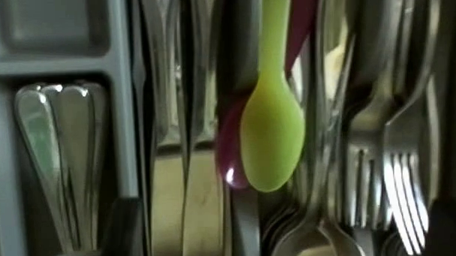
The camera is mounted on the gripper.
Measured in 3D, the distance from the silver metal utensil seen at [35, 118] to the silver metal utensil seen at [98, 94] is 4 cm.
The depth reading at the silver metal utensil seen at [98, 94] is 27 cm.
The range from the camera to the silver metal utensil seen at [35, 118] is 28 cm.
